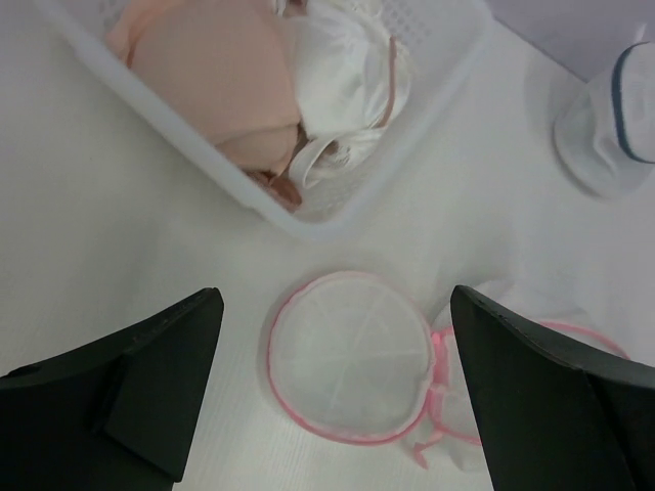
Q: Hey, is the white plastic basket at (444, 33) within 82 cm of your fingertips right now?
A: Yep.
Q: Hey, is the white bra at (353, 81) within 50 cm of your fingertips right now?
A: Yep.
